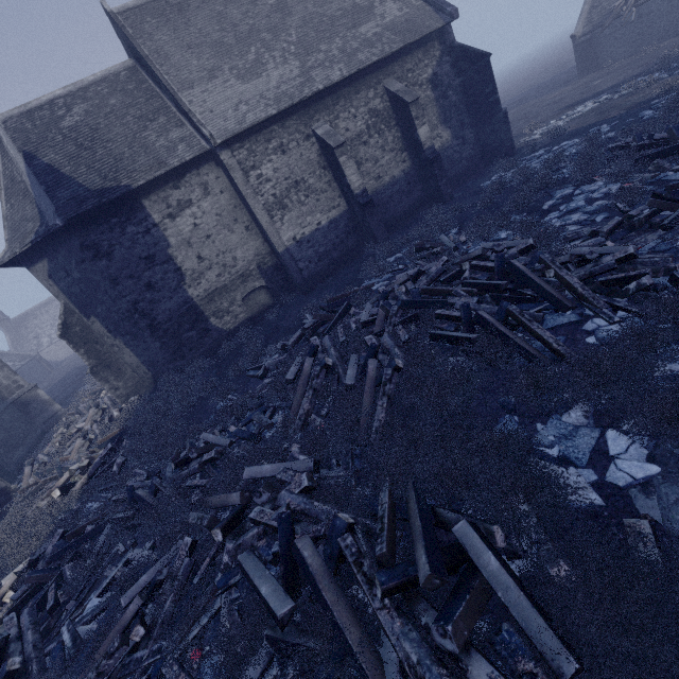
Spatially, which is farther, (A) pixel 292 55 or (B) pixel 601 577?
(A) pixel 292 55

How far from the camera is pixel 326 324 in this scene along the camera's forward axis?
1189 cm

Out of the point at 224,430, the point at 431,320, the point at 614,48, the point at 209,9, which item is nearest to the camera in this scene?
the point at 431,320

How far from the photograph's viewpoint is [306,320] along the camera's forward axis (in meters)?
12.6

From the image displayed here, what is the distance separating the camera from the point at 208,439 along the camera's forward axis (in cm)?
844

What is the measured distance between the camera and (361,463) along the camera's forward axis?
17.5ft

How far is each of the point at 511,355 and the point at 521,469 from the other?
2395 mm

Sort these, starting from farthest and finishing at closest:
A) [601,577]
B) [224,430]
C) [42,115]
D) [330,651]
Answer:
[42,115] > [224,430] > [330,651] > [601,577]

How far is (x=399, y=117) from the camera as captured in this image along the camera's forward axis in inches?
632

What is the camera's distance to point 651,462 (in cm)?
379

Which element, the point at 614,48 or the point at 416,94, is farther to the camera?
the point at 614,48

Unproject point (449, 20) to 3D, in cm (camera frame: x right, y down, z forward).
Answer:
(513, -1489, 1585)

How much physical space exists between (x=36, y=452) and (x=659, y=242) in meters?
24.2

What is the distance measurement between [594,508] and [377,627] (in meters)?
2.70

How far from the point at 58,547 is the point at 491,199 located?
17074mm

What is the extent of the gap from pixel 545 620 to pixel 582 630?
26cm

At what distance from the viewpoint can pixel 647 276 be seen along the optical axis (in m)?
5.60

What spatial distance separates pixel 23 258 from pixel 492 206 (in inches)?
729

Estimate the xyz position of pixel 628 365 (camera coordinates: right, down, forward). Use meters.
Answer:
(3.99, 0.36, 4.69)

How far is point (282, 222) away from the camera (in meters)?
14.9

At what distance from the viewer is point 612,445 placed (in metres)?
4.09

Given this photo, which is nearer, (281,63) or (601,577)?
(601,577)

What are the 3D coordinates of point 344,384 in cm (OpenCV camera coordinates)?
(10, 96, 721)
